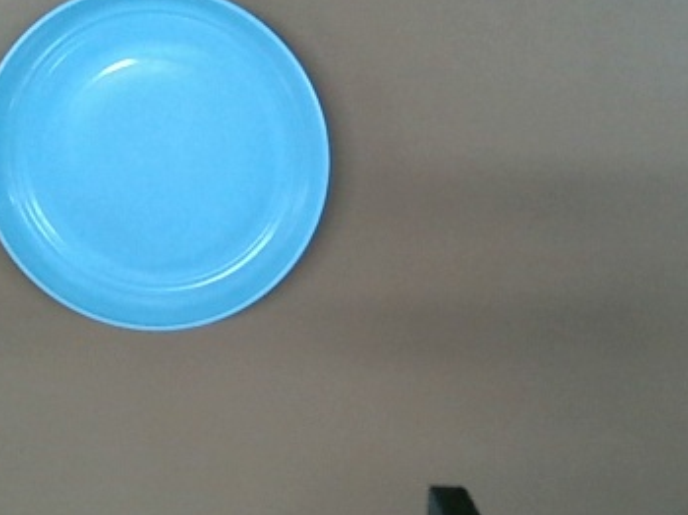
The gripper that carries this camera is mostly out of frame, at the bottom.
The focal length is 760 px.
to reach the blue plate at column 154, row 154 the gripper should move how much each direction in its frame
The move that takes the tool tip to the blue plate at column 154, row 154, in its own frame, is 0.049 meters left, 0.069 meters up and 0.295 meters forward.
